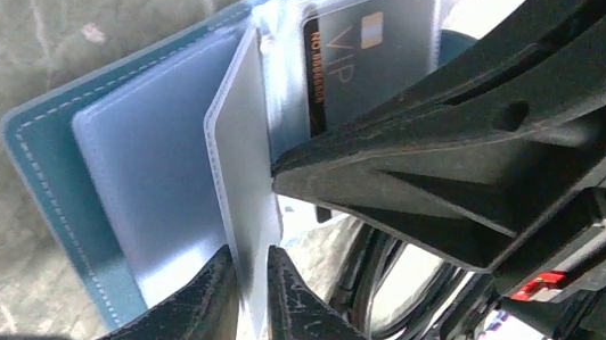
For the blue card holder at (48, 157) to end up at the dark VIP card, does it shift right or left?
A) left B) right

B

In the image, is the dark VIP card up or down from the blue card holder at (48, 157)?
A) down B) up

B

